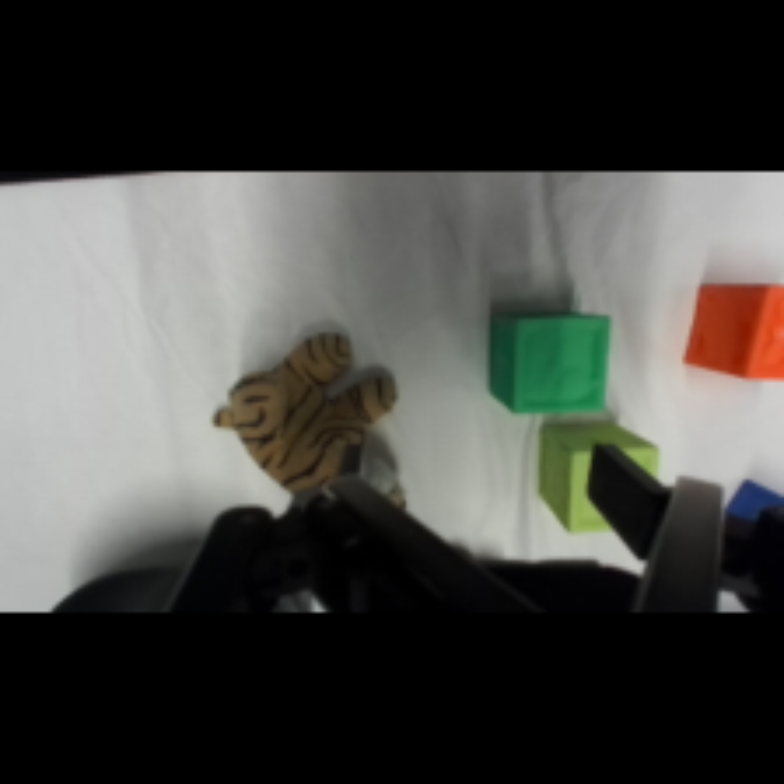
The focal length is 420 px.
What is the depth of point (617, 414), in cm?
30.8
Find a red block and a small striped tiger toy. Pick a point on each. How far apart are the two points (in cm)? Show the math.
Red block: at (740, 327), depth ≈ 26.1 cm
Small striped tiger toy: at (306, 418), depth ≈ 25.6 cm
Difference in the image plane ≈ 27.3 cm
Depth difference = 26.1 − 25.6 = 0.5 cm
Total distance = √(difference in the image plane² + depth difference²) = √(27.3² + 0.5²) = 27.3 cm
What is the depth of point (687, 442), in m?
0.315
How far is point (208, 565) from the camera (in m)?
0.086
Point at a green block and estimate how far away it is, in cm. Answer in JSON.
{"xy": [551, 358], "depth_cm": 24.7}
